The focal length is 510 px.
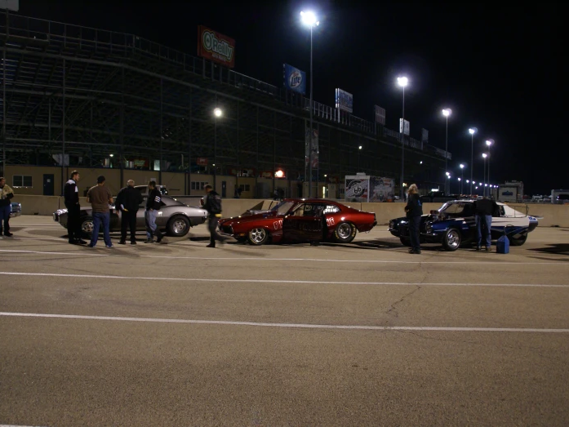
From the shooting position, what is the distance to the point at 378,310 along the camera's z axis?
7.02m

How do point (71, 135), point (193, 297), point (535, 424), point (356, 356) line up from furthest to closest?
1. point (71, 135)
2. point (193, 297)
3. point (356, 356)
4. point (535, 424)

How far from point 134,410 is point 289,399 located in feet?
3.80

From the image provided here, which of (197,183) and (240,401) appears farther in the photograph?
(197,183)

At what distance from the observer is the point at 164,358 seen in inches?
190

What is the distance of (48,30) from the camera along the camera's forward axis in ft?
115

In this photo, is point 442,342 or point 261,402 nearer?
point 261,402

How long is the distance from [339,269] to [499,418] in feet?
23.8

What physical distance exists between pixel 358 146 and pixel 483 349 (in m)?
70.7

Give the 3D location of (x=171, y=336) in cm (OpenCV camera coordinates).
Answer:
(-125, 135, 555)

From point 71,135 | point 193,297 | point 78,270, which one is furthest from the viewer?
point 71,135

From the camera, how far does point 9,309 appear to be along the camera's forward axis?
21.6 ft

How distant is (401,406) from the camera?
3.83m

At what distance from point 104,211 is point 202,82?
111ft

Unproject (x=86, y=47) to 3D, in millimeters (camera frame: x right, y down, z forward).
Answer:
(-14554, -12209, 37155)

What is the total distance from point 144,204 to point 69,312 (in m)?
9.99

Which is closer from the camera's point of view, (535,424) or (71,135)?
(535,424)

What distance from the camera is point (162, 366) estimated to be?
180 inches

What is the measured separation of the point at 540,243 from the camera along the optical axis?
1740cm

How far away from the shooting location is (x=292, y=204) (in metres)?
15.4

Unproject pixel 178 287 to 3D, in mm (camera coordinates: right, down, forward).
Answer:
(-1753, 1226, 8340)

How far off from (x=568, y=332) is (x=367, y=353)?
2.67 metres

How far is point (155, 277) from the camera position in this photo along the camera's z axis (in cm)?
916
